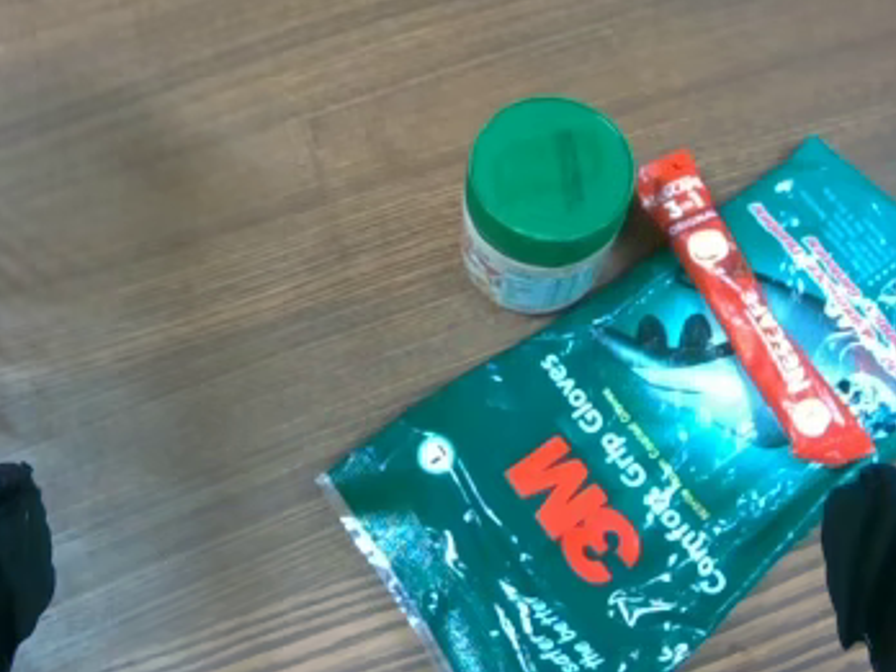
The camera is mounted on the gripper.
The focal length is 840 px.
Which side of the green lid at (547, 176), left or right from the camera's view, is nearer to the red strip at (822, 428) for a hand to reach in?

Right

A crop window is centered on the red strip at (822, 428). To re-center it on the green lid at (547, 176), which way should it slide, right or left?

Left

